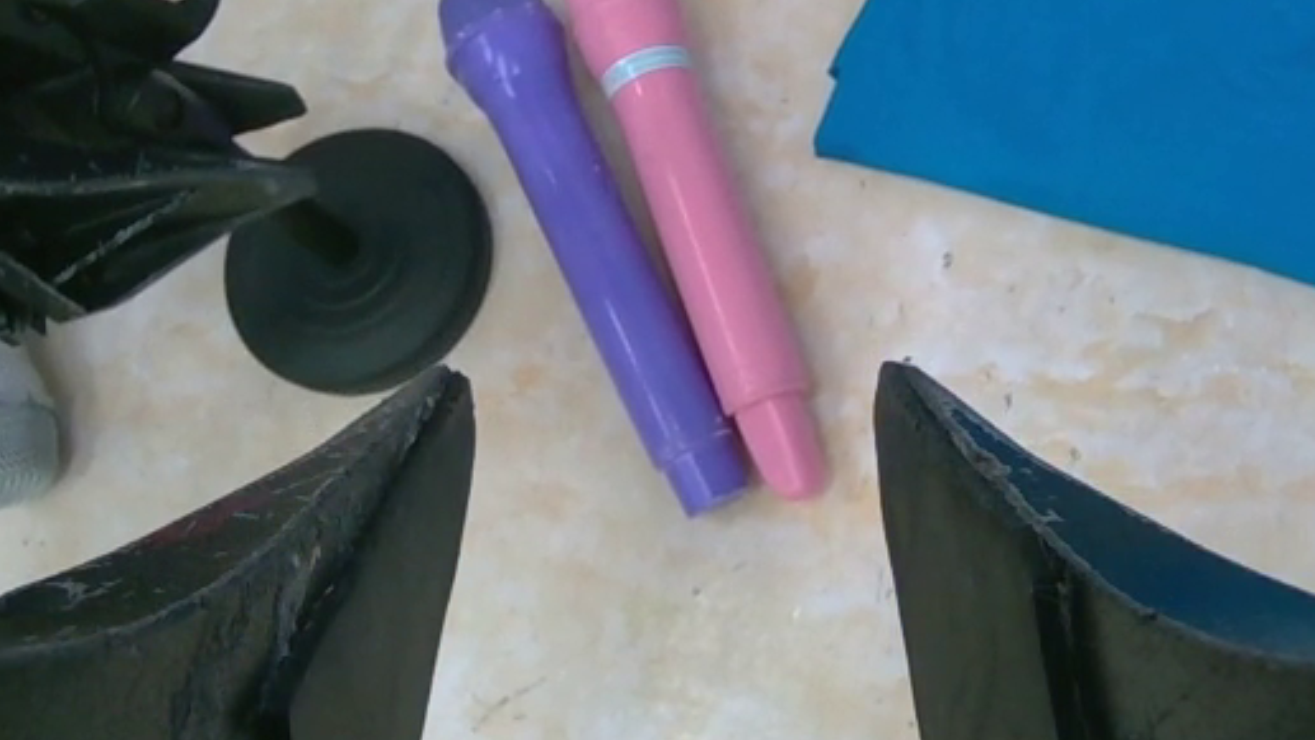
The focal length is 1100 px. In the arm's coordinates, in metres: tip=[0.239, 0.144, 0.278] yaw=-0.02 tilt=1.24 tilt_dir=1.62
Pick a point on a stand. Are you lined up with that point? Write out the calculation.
Stand: pixel (354, 270)
Where the gripper would land if lowered vertically: (822, 550)
Offset right in the picture ≈ -0.181 m
Offset up in the picture ≈ 0.108 m
Picture right, in the arm's axes = (cos(yaw), sin(yaw)) = (cos(-0.02), sin(-0.02)) = (1.000, -0.020)
Picture up, in the arm's axes = (-sin(yaw), cos(yaw)) = (0.020, 1.000)
Move = offset right · picture right + offset up · picture up = -0.181 · (1.000, -0.020) + 0.108 · (0.020, 1.000) = (-0.179, 0.112) m
Goal = tip + move = (0.239, 0.144) + (-0.179, 0.112) = (0.060, 0.256) m
Length of the move = √((-0.179)² + 0.112²) = 0.211 m
Lined up (within 0.02 m)? 0.211 ≥ 0.02, so no
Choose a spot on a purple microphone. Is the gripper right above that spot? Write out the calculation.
Purple microphone: pixel (502, 34)
Where the gripper would land if lowered vertically: (822, 550)
Offset right in the picture ≈ -0.113 m
Offset up in the picture ≈ 0.190 m
Picture right, in the arm's axes = (cos(yaw), sin(yaw)) = (cos(-0.02), sin(-0.02)) = (1.000, -0.020)
Picture up, in the arm's axes = (-sin(yaw), cos(yaw)) = (0.020, 1.000)
Move = offset right · picture right + offset up · picture up = -0.113 · (1.000, -0.020) + 0.190 · (0.020, 1.000) = (-0.109, 0.192) m
Goal = tip + move = (0.239, 0.144) + (-0.109, 0.192) = (0.130, 0.336) m
Length of the move = √((-0.109)² + 0.192²) = 0.221 m
Lined up (within 0.02 m)? 0.221 ≥ 0.02, so no
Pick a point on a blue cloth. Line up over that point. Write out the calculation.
Blue cloth: pixel (1206, 41)
Where the gripper would land if lowered vertically: (822, 550)
Offset right in the picture ≈ 0.150 m
Offset up in the picture ≈ 0.176 m
Picture right, in the arm's axes = (cos(yaw), sin(yaw)) = (cos(-0.02), sin(-0.02)) = (1.000, -0.020)
Picture up, in the arm's axes = (-sin(yaw), cos(yaw)) = (0.020, 1.000)
Move = offset right · picture right + offset up · picture up = 0.150 · (1.000, -0.020) + 0.176 · (0.020, 1.000) = (0.154, 0.173) m
Goal = tip + move = (0.239, 0.144) + (0.154, 0.173) = (0.393, 0.317) m
Length of the move = √(0.154² + 0.173²) = 0.232 m
Already lined up (within 0.02 m)? 0.232 ≥ 0.02, so no
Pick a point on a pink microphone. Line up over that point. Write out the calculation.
Pink microphone: pixel (624, 8)
Where the gripper would land if lowered vertically: (822, 550)
Offset right in the picture ≈ -0.065 m
Offset up in the picture ≈ 0.199 m
Picture right, in the arm's axes = (cos(yaw), sin(yaw)) = (cos(-0.02), sin(-0.02)) = (1.000, -0.020)
Picture up, in the arm's axes = (-sin(yaw), cos(yaw)) = (0.020, 1.000)
Move = offset right · picture right + offset up · picture up = -0.065 · (1.000, -0.020) + 0.199 · (0.020, 1.000) = (-0.061, 0.200) m
Goal = tip + move = (0.239, 0.144) + (-0.061, 0.200) = (0.178, 0.344) m
Length of the move = √((-0.061)² + 0.200²) = 0.209 m
Already lined up (within 0.02 m)? 0.209 ≥ 0.02, so no
